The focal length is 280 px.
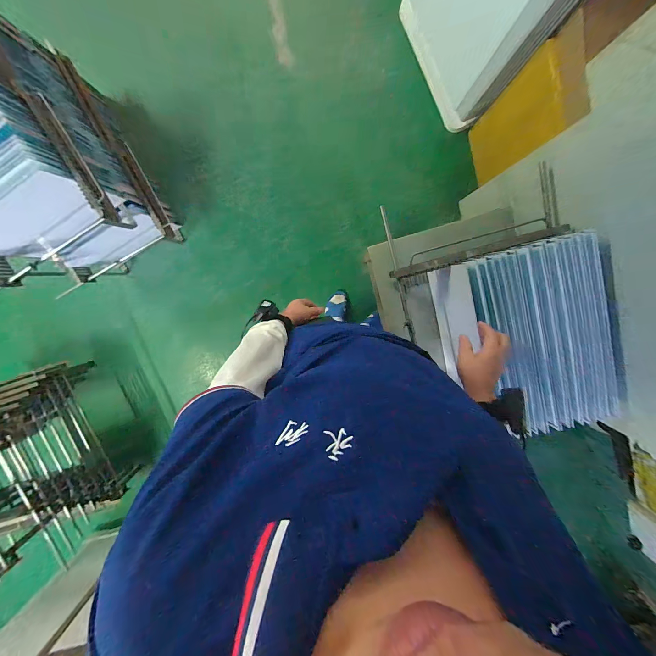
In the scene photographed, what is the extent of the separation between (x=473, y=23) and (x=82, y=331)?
209.2 cm

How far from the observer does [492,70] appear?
3.156ft

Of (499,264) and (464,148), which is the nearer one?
(499,264)

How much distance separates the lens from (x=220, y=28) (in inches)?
49.22

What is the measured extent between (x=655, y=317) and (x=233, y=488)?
967 millimetres

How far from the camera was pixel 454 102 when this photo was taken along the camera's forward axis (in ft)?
3.94

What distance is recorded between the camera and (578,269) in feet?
1.88

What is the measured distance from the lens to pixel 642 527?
64.8 centimetres

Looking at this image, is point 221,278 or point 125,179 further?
point 221,278

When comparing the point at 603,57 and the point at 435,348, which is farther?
the point at 435,348

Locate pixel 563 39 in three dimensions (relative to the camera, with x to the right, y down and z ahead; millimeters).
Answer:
(662, -813, 786)

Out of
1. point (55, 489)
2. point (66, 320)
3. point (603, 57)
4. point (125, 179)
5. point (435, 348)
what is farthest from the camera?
point (66, 320)

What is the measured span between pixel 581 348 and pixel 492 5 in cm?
110.1

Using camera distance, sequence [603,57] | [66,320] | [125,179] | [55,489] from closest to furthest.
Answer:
1. [603,57]
2. [125,179]
3. [55,489]
4. [66,320]

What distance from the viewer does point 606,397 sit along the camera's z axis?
0.61m

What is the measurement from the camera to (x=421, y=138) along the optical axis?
1.44 m

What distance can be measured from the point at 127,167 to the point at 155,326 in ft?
2.47

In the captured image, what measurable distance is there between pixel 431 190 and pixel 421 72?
1.671 feet

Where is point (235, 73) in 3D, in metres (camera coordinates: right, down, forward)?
(-0.437, -1.205, 1.319)

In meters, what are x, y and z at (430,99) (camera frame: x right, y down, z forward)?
(0.490, -1.096, 1.339)

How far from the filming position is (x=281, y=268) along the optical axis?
5.081 ft

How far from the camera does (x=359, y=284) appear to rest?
59.26 inches

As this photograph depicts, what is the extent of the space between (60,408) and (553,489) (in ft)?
6.41
